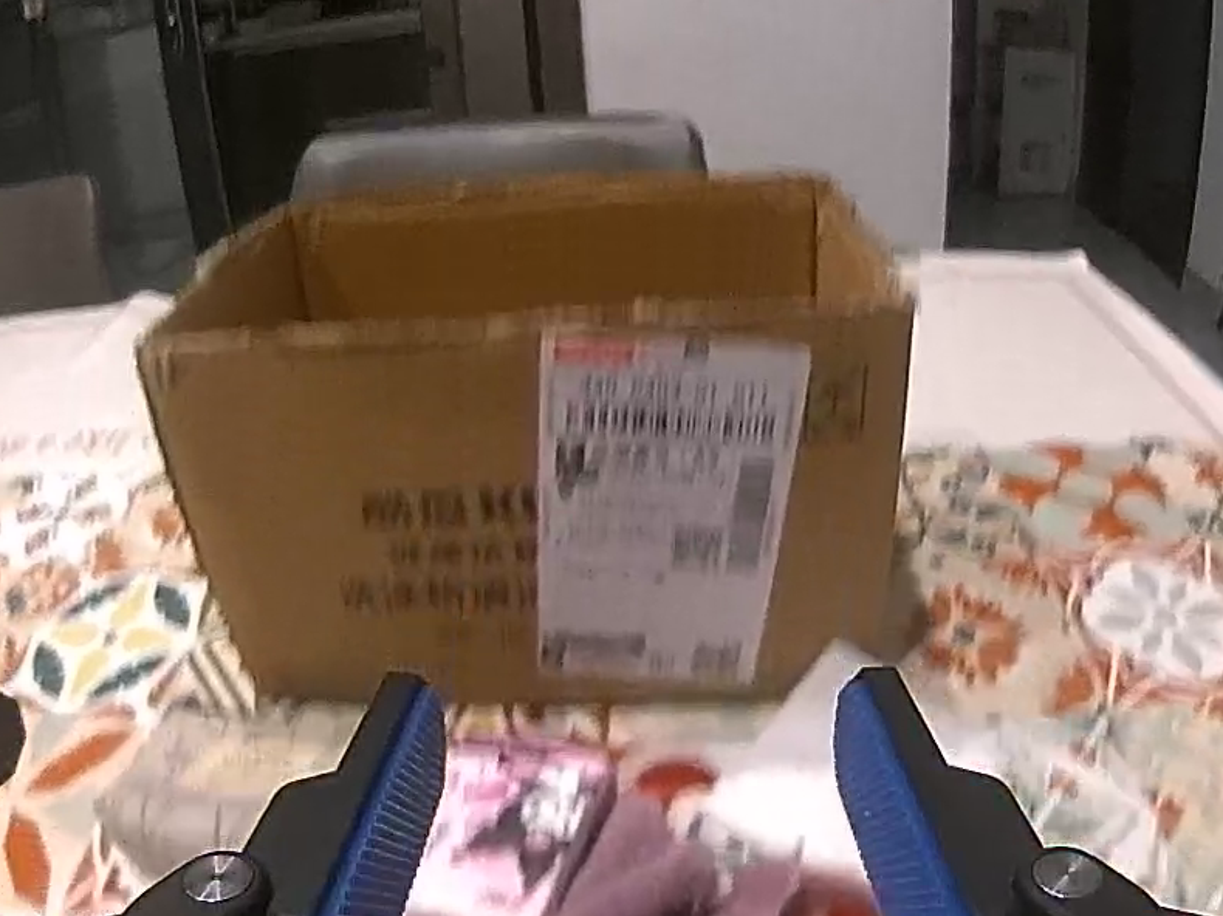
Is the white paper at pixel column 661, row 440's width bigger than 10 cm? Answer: no
